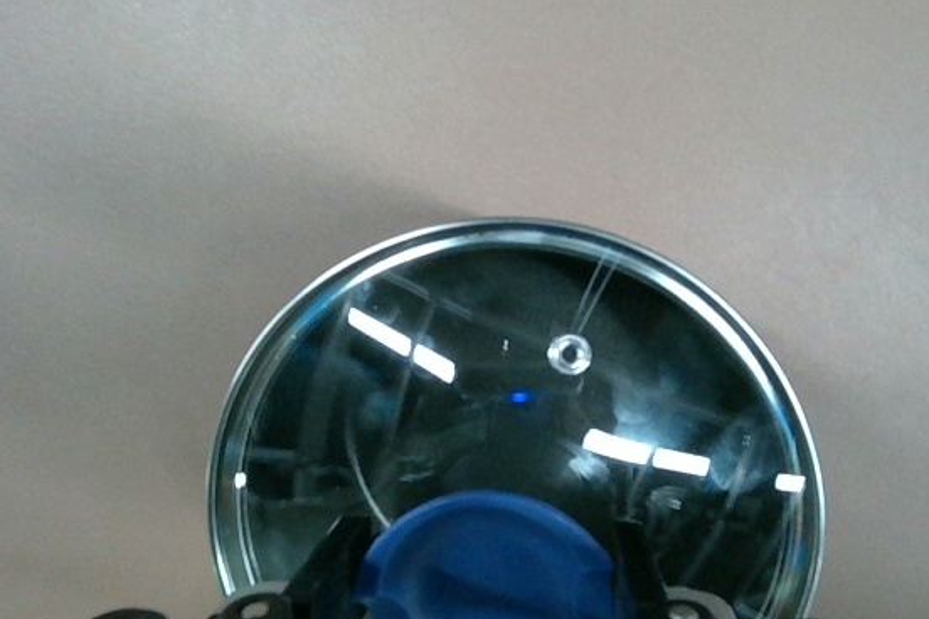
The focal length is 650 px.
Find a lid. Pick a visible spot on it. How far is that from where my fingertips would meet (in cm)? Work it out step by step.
Where the fingertips would meet: pixel (489, 575), depth: about 16.4 cm
Lid: pixel (534, 359), depth: about 17.7 cm
Forward = object depth - fingertip depth = 17.7 - 16.4 = 1.3 cm
Right of the fingertips: about 1.1 cm
Down from the fingertips: about -5.4 cm
Distance = sqrt(forward^2 + right^2 + down^2) = sqrt(1.3^2 + 1.1^2 + (-5.4)^2) = 5.7 cm
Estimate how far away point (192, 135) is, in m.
0.26
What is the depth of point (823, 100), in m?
0.24
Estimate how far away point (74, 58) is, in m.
0.25
